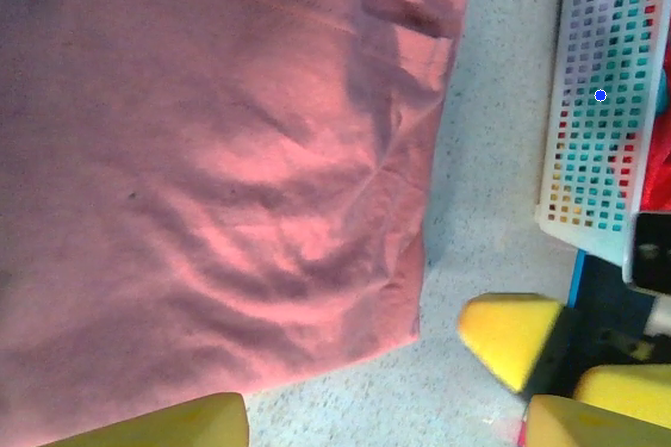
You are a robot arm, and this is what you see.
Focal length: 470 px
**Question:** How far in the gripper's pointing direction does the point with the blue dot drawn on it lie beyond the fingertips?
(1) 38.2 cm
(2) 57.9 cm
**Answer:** 1

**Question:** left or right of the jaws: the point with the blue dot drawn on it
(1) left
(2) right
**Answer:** 2

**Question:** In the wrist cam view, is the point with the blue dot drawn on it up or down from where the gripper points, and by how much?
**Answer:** up: 0.6 cm

